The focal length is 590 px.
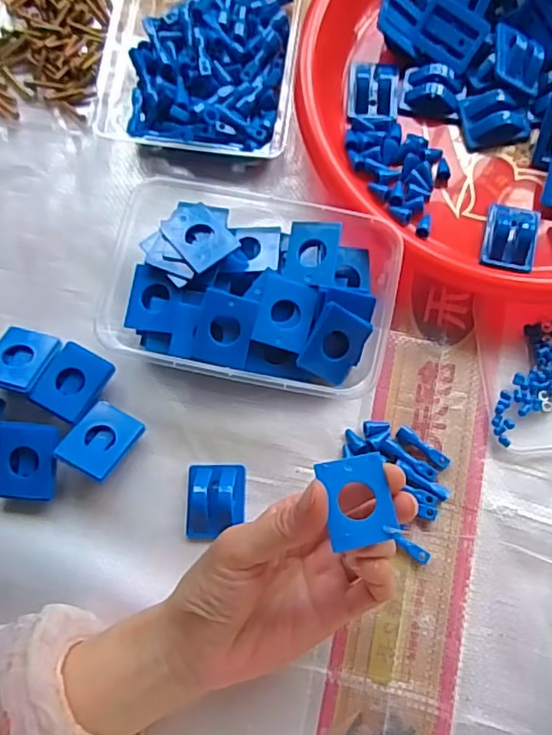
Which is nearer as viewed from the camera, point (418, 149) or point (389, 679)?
point (389, 679)

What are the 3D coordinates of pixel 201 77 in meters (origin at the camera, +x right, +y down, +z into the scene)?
(-0.045, -0.184, 0.430)

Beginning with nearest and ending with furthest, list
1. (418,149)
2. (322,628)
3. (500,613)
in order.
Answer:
(322,628) < (500,613) < (418,149)

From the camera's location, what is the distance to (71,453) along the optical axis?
35.4 centimetres

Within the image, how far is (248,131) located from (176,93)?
0.05 meters

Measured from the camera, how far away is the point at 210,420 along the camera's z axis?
1.223 ft

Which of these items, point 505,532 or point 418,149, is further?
point 418,149

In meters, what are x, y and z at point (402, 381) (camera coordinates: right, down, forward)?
(0.082, 0.011, 0.372)

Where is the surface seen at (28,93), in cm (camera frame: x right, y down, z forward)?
(-16.6, -18.2, 46.4)

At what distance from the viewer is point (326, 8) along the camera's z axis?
0.43 metres

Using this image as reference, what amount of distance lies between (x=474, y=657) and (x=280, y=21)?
1.427 feet

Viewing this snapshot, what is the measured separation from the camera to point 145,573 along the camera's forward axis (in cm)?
34.7

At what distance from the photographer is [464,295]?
38.4cm

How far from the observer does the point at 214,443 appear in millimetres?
367

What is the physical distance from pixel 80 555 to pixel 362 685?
18.4cm

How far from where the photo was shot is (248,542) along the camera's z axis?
0.26 m

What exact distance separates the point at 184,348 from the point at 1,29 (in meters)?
0.28

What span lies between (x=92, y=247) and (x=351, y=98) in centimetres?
20.1

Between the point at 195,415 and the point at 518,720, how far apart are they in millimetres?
263

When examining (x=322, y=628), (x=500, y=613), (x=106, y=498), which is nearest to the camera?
(x=322, y=628)

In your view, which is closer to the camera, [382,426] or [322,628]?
[322,628]

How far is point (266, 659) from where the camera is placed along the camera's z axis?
0.28 meters

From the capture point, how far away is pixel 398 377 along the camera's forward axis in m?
0.37
